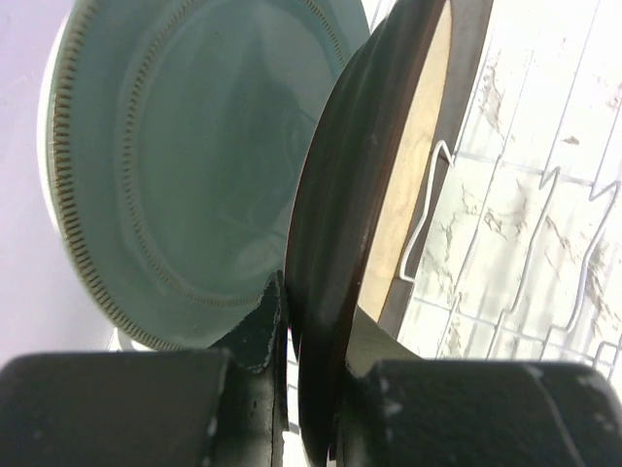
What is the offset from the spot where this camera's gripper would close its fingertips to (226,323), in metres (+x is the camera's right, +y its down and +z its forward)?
(-0.042, 0.025, 0.036)

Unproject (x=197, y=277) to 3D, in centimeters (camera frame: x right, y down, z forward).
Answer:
(-5.9, 2.1, 19.0)

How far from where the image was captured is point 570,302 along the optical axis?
26.8 centimetres

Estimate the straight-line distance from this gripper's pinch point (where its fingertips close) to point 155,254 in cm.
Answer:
7.6

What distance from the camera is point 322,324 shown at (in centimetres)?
8.5

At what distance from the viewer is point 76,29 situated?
0.395 feet

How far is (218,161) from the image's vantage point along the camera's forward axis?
0.189m

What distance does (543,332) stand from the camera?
0.889 feet

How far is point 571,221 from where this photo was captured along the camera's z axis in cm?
27.2

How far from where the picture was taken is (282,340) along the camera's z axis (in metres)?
0.084

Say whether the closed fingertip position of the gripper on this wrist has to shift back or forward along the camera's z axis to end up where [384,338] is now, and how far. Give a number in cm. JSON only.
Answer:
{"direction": "back", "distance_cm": 6.5}

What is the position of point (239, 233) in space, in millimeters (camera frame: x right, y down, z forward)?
(-42, 0, 205)

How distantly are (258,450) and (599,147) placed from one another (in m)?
0.314

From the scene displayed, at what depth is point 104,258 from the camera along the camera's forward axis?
152 mm

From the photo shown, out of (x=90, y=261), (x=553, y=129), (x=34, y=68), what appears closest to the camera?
(x=90, y=261)

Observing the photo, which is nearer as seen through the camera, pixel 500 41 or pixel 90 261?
pixel 90 261

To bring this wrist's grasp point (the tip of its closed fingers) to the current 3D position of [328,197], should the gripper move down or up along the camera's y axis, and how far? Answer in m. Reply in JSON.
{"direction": "up", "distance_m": 0.028}

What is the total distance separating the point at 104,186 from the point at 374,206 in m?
0.114

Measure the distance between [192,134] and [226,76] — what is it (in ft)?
0.104

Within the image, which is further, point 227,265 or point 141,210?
point 227,265

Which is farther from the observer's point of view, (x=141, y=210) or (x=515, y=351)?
(x=515, y=351)

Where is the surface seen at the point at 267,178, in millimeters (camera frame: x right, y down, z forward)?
(-27, -31, 213)

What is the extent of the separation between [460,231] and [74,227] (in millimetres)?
250

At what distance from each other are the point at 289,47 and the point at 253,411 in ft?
0.620

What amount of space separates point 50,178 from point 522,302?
0.954 feet

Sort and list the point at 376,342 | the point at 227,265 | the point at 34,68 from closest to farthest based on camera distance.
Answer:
the point at 376,342 < the point at 227,265 < the point at 34,68

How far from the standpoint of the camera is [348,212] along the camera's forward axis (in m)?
0.084
